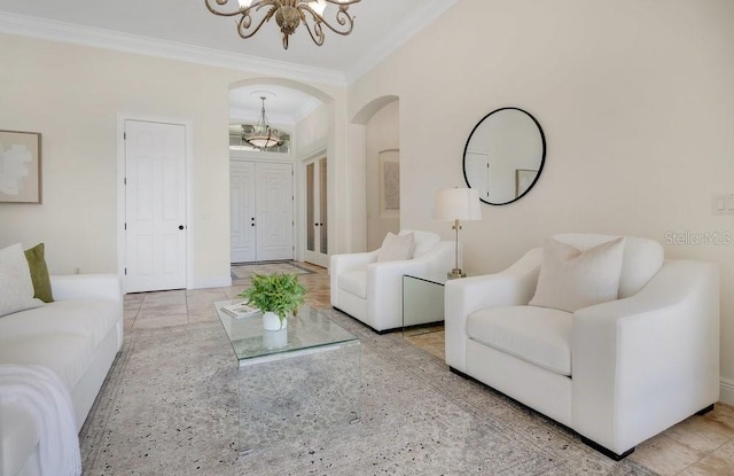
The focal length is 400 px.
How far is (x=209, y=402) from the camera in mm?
2137

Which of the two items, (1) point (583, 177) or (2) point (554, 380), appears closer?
(2) point (554, 380)

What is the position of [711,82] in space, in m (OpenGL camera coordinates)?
(1.85, 0.84, -2.12)

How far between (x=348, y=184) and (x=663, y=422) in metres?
5.09

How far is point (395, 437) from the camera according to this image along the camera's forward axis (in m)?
1.78

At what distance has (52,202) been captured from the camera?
15.2 ft

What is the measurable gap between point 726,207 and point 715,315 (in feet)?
1.95

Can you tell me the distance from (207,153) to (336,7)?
2.56 metres

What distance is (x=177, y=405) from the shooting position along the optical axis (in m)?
2.10

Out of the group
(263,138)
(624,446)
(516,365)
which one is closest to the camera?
(624,446)

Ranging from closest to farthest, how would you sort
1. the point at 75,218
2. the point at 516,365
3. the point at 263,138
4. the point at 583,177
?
the point at 516,365 → the point at 583,177 → the point at 75,218 → the point at 263,138

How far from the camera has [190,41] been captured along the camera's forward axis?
504 cm

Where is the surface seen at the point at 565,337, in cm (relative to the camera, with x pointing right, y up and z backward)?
(90, -45, -179)

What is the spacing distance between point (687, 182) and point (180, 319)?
13.5 feet

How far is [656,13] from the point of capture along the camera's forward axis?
2.35 meters

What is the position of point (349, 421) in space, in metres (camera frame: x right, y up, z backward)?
(-0.09, -0.89, -1.92)

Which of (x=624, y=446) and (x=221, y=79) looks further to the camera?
(x=221, y=79)

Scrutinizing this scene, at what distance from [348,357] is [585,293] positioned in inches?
63.0

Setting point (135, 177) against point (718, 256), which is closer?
point (718, 256)

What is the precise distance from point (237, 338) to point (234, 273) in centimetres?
508

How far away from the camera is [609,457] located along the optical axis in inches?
63.2

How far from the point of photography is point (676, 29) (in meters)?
2.26

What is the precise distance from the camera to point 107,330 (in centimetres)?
232
